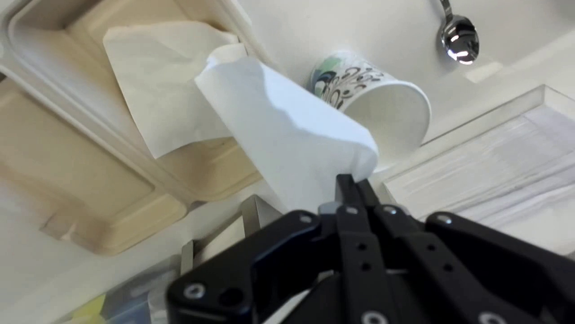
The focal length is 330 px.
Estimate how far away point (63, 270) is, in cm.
44.9
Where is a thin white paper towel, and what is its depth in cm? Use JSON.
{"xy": [158, 52], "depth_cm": 29.6}
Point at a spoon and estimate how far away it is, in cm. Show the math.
Pixel: (460, 38)
Edge pixels: (441, 32), (476, 32)
Span in pixels = 476 - 441 = 35 px
Real span ~ 3.5 cm
Distance from the camera = focal length * real span / span in pixels = 330 * 3.5 / 35 = 33.0 cm
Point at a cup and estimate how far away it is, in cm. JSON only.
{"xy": [382, 101], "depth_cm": 26.7}
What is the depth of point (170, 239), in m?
0.455
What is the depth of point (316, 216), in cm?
12.2
